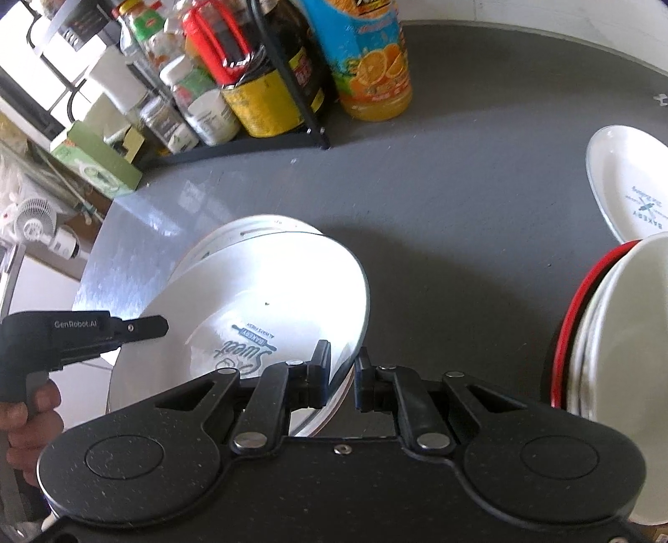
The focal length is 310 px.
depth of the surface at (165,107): 32 cm
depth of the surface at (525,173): 24 cm
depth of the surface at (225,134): 35 cm
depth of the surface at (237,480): 4 cm
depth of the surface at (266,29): 18 cm
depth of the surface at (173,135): 36 cm
